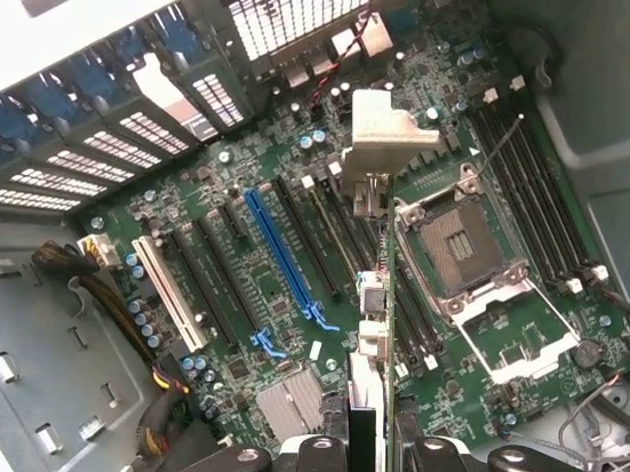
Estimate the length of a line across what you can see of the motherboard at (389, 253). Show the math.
Real size: about 30.7 cm
Edges: (180, 368), (558, 162)
Apparent size = sqrt((558 - 180)^2 + (368 - 162)^2) = 430 px
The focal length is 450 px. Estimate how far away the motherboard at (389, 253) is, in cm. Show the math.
Distance = focal length * real size / apparent size = 450 * 30.7 / 430 = 32.1 cm
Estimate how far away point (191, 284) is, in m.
0.317
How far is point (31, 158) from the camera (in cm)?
21.0
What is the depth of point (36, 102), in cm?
19.1
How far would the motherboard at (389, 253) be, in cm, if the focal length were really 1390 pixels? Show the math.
Distance = focal length * real size / apparent size = 1390 * 30.7 / 430 = 99.2 cm
